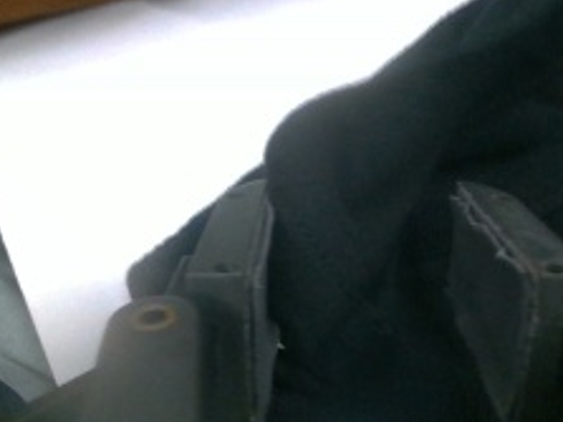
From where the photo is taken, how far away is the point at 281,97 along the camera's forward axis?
156mm

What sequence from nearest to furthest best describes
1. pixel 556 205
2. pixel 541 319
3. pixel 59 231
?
pixel 541 319 < pixel 556 205 < pixel 59 231

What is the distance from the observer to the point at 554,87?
0.136 metres

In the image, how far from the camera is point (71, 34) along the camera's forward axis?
0.171 metres

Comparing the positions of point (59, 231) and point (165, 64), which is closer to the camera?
point (59, 231)

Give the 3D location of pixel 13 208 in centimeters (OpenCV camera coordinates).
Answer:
(-6.9, -0.1, 14.5)

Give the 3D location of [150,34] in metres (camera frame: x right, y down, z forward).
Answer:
(-0.041, -0.055, 0.171)

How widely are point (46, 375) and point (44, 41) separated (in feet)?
0.433

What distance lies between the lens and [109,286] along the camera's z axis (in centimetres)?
13.4

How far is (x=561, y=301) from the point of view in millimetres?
68

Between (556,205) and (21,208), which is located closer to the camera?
(556,205)

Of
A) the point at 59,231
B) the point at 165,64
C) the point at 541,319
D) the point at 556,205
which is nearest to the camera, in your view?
the point at 541,319

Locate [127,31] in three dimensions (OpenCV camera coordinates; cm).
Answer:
(-4.8, -5.6, 17.1)

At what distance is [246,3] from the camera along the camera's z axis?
176mm

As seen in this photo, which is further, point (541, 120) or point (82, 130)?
point (82, 130)

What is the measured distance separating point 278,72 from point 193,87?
2.5cm

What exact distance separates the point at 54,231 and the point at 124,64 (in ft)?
0.182

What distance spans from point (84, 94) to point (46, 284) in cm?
5.7

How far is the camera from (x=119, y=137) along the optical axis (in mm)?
153

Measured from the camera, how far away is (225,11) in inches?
6.88

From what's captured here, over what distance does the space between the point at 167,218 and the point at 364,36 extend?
81 mm

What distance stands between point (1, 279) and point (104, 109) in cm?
13.3

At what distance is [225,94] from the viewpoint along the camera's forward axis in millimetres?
158
